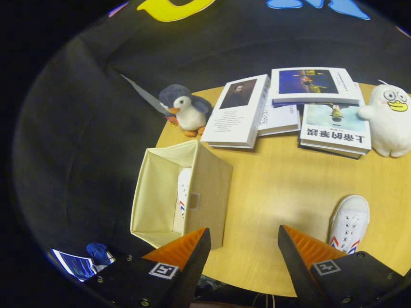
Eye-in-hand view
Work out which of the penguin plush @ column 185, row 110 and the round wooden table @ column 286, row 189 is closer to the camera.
the round wooden table

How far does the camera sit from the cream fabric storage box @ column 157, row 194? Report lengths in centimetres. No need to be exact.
about 43 cm

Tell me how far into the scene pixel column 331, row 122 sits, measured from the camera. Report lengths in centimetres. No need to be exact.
about 26 cm

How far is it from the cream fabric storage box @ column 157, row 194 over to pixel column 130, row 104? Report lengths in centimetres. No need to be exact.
about 75 cm

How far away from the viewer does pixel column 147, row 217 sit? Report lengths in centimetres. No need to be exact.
about 38 cm

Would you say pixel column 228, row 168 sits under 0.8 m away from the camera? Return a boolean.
true

